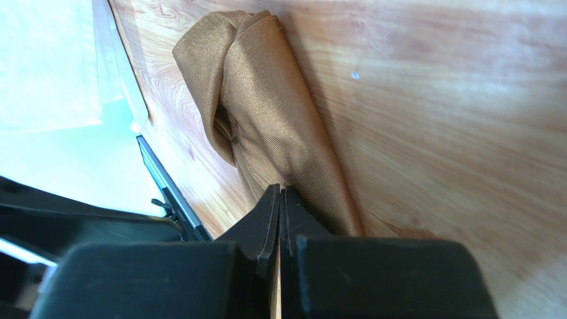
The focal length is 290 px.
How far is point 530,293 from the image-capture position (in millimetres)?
74

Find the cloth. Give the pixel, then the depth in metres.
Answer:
(279, 113), 0.120 metres

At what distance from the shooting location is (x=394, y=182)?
0.099m

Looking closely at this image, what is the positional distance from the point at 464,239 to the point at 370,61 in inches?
2.43

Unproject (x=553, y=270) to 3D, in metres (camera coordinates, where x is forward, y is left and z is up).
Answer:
(0.069, -0.066, -0.027)

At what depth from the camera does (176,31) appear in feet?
0.765

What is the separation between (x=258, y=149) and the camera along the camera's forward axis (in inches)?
5.81

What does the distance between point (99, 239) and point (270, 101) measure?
123 millimetres

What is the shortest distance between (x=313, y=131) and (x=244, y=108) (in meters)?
0.037

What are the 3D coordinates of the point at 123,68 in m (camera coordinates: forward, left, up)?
(0.438, 0.242, 0.140)

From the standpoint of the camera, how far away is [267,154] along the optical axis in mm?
140

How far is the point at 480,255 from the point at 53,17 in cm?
48.3

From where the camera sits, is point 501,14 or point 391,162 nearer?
point 501,14

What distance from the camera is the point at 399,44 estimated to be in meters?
0.082

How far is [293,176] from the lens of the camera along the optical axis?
5.09 inches

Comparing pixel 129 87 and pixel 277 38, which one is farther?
pixel 129 87

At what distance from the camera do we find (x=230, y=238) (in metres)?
0.081

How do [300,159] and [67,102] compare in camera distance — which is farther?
[67,102]
